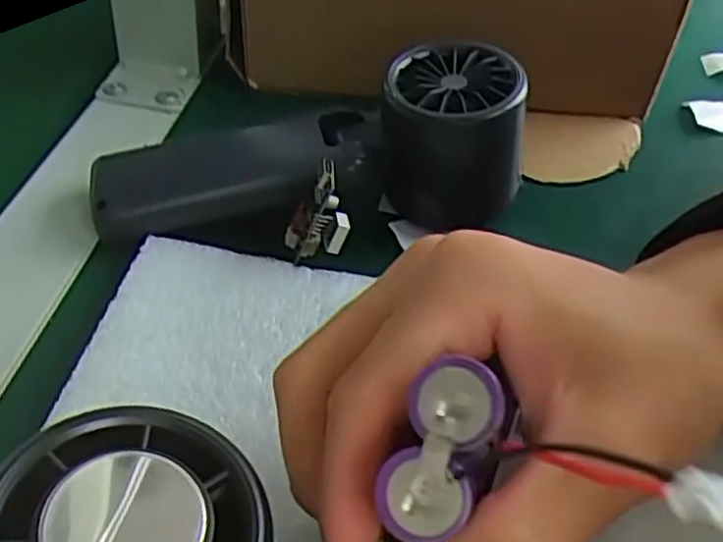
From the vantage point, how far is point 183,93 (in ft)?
1.18

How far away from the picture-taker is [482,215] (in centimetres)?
31.0

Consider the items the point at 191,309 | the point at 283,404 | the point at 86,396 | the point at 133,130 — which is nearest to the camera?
the point at 283,404

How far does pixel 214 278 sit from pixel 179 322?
0.02 m

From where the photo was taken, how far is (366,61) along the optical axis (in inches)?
16.38

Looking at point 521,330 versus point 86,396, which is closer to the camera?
point 521,330

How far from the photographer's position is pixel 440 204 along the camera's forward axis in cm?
30.7

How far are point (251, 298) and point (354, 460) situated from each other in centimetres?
11.2

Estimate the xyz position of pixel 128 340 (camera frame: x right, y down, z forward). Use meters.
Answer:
(-0.074, 0.022, 0.243)

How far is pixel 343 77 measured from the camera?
1.428 ft

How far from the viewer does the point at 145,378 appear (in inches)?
9.21

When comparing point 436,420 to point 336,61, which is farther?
point 336,61

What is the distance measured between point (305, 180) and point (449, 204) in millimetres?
61

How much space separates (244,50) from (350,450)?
248 millimetres

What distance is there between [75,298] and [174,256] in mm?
41

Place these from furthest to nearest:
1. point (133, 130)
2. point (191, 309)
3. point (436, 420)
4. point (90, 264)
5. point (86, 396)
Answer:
1. point (133, 130)
2. point (90, 264)
3. point (191, 309)
4. point (86, 396)
5. point (436, 420)

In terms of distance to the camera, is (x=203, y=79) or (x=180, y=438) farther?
(x=203, y=79)

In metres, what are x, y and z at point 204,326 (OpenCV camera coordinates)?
(-0.051, 0.018, 0.250)

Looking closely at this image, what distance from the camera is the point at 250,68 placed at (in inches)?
14.30

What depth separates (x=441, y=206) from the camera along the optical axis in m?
0.31

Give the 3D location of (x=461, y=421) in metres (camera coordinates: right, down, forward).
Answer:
(0.019, 0.028, 0.145)

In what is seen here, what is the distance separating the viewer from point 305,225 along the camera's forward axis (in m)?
0.28

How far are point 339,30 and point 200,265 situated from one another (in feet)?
0.59
